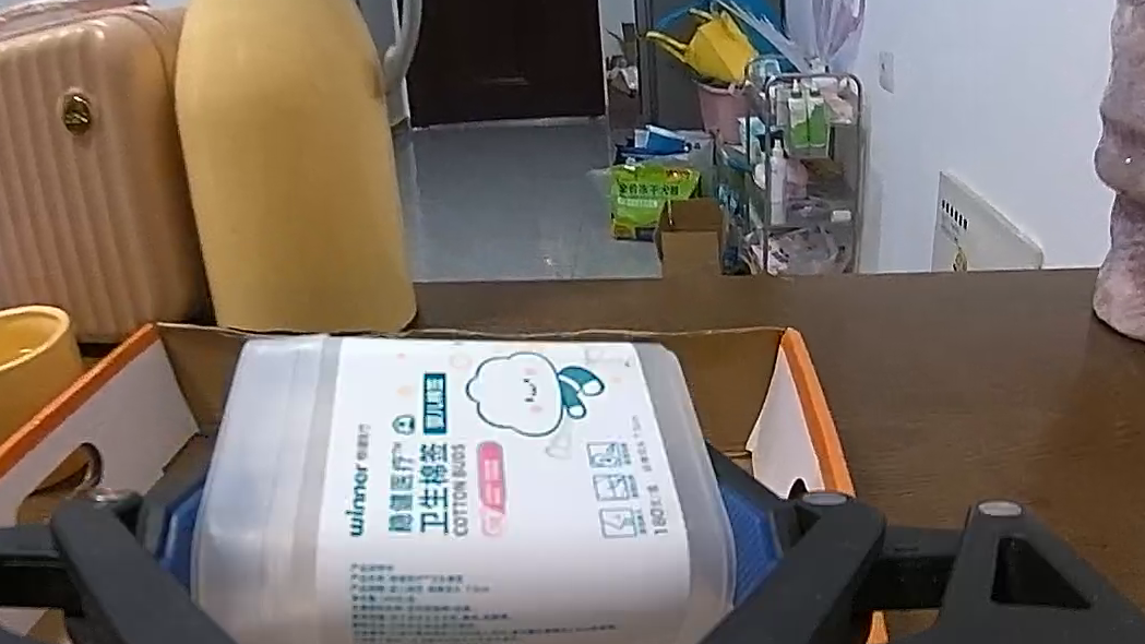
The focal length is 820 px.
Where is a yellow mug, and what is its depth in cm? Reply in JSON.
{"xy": [21, 364], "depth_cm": 37.7}
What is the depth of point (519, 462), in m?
0.11
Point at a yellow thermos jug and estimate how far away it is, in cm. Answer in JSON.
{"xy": [282, 78], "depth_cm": 46.7}
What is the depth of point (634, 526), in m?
0.10
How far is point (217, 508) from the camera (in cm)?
10.3
